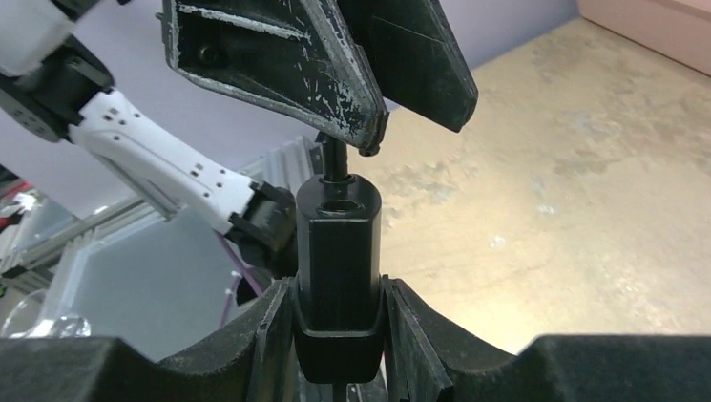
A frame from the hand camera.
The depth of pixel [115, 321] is 67.5 centimetres.
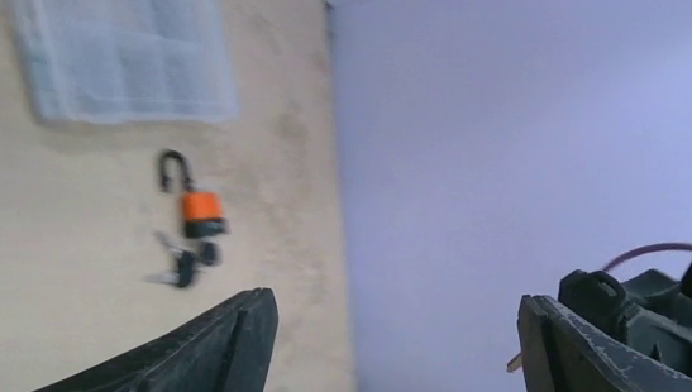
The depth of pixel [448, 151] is 89.1 centimetres.
